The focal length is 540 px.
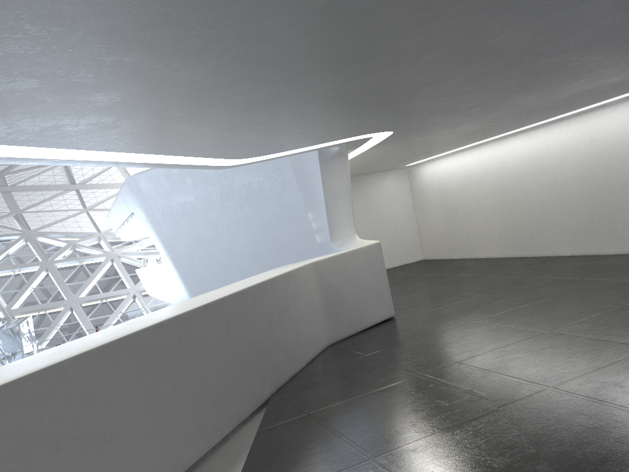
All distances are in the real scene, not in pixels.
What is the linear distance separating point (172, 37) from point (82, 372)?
313cm

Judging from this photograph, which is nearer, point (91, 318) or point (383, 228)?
point (383, 228)

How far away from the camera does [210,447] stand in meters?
6.58

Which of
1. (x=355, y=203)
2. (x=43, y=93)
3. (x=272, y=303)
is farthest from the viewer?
(x=355, y=203)

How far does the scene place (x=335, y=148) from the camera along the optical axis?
1212 centimetres

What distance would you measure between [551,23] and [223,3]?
3753mm

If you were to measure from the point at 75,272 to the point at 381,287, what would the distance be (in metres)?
41.4

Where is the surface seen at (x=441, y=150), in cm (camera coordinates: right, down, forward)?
(415, -277, 1772)

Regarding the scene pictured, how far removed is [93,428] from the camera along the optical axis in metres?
5.00

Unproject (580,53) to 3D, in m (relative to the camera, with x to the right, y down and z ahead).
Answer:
(3.51, -2.40, 7.19)

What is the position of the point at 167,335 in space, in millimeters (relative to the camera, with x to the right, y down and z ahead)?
(-1674, 1136, 6198)

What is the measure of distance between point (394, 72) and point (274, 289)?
415 cm

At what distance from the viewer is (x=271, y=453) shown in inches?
238

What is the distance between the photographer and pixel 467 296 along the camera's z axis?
12.7 meters

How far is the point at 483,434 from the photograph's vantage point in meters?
5.45

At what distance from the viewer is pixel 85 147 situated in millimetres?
6162

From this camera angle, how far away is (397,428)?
604 centimetres

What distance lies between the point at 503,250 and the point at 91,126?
1539cm

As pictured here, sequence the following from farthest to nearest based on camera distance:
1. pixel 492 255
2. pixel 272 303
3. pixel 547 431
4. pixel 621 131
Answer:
1. pixel 492 255
2. pixel 621 131
3. pixel 272 303
4. pixel 547 431

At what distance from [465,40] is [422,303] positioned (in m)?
8.39

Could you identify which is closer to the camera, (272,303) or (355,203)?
(272,303)

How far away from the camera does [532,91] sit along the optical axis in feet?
30.7
